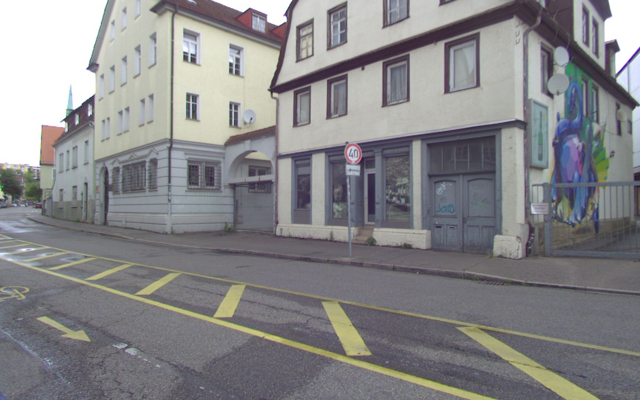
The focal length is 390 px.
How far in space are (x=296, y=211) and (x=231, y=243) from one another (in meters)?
3.18

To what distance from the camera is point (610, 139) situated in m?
18.2

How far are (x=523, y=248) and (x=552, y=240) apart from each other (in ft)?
3.38

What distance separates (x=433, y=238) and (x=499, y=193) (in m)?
2.49

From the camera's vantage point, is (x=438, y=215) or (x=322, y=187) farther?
(x=322, y=187)

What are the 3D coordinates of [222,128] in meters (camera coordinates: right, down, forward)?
(-5.24, -3.73, 20.61)

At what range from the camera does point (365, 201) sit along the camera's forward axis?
15.0 m

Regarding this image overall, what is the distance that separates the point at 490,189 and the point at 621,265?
11.2 feet

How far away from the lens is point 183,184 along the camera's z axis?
19.2 m

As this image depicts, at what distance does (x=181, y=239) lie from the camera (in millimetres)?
16685

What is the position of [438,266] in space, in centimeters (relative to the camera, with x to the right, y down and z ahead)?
(287, 157, 962)

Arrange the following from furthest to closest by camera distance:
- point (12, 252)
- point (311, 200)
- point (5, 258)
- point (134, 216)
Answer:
1. point (134, 216)
2. point (311, 200)
3. point (12, 252)
4. point (5, 258)

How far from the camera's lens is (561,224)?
42.2 feet

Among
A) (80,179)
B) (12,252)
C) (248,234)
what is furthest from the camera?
(80,179)

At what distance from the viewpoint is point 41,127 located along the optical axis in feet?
182

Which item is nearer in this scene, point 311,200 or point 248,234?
point 311,200

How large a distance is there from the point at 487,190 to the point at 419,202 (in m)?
2.06

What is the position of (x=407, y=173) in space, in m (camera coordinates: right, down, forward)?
(2.95, -0.85, 13.34)

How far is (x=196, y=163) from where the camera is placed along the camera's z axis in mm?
19806

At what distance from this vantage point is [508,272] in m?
9.02

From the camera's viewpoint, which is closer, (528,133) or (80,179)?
(528,133)

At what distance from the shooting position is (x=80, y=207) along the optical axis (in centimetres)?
2936

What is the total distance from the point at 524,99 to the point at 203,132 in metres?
14.5
